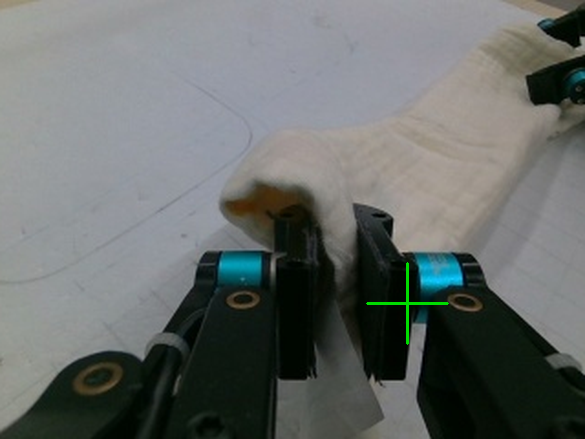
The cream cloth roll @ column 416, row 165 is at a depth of 8 inches.
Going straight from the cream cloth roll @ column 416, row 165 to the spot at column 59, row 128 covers 7 inches.
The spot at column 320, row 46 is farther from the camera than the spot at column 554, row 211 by 3 inches.
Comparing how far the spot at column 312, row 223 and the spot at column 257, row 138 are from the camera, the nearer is the spot at column 312, row 223.
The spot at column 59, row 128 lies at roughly 8 inches from the camera.
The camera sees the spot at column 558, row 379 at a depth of 2 inches.
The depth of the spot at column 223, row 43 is 11 inches.
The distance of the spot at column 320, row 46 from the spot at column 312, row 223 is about 9 inches.
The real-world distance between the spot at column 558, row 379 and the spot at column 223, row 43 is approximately 11 inches.
